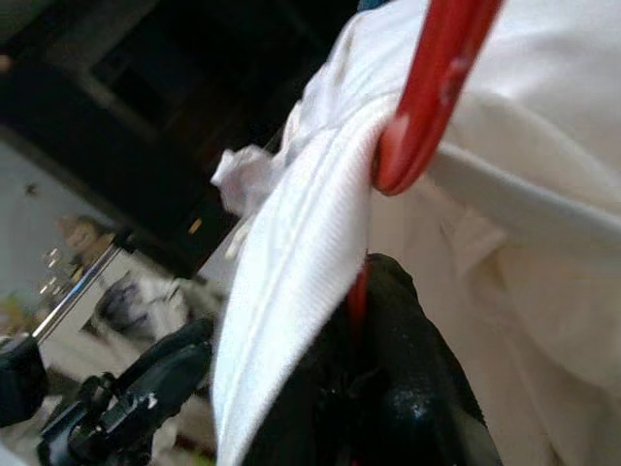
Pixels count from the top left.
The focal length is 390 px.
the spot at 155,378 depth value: 226mm
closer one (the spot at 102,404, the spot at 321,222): the spot at 321,222
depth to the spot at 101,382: 239mm
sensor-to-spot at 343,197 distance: 62mm
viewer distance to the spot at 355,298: 68mm
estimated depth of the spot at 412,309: 68mm
